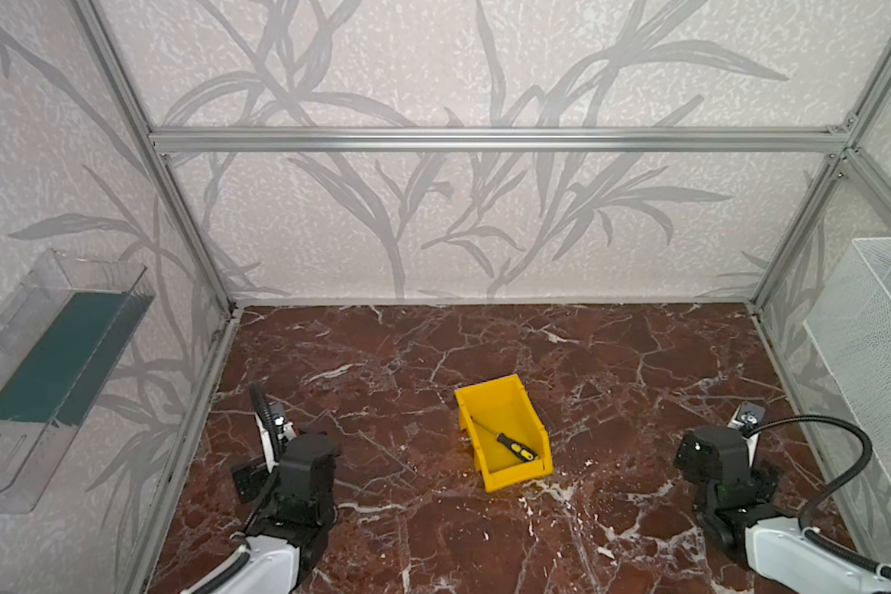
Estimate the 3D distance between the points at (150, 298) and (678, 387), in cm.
92.1
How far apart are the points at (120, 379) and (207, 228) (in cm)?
35.1
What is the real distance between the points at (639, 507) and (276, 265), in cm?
86.6
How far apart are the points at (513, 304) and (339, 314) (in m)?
0.380
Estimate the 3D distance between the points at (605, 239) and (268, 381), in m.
0.742
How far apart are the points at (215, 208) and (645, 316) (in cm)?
90.4
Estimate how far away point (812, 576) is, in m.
0.547
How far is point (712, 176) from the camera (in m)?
1.057
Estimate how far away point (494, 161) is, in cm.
102.7
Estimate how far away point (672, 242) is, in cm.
117.4
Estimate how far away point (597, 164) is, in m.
1.034
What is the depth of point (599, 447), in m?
1.011
